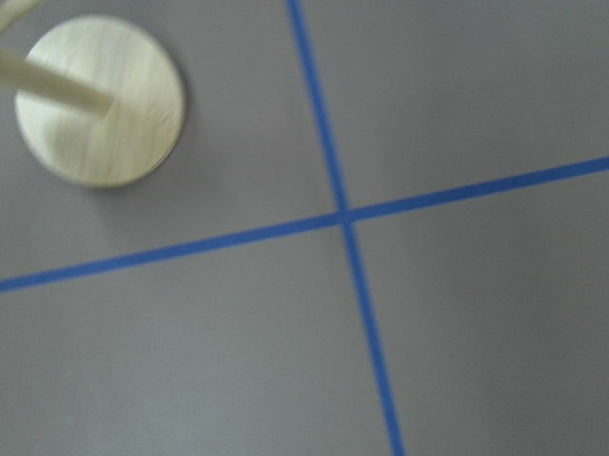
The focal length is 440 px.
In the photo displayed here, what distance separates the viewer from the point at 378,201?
1.082 feet

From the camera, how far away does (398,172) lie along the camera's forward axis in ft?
1.074

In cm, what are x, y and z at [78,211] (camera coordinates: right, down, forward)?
(-17.4, -1.5, 33.9)

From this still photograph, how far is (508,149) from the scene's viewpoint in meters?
0.323

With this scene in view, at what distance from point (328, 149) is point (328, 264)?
8.6 centimetres

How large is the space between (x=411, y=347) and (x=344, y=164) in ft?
0.486

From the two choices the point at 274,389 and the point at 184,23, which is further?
the point at 274,389

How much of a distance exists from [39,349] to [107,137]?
0.583 ft

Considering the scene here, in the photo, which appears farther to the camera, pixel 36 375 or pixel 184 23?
pixel 36 375

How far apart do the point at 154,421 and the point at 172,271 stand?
123mm

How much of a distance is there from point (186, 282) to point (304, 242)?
3.76 inches

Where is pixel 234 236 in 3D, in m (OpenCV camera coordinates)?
(-0.053, 0.004, 0.336)

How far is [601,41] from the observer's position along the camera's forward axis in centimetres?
31.3

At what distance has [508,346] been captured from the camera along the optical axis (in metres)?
0.336

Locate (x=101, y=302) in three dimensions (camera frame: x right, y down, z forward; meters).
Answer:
(-0.159, 0.056, 0.345)

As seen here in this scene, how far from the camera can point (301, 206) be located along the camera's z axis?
1.089ft

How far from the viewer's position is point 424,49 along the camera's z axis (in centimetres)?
31.9

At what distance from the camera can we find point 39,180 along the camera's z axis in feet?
1.111

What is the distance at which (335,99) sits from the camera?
1.062ft

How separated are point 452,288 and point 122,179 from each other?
0.260 meters
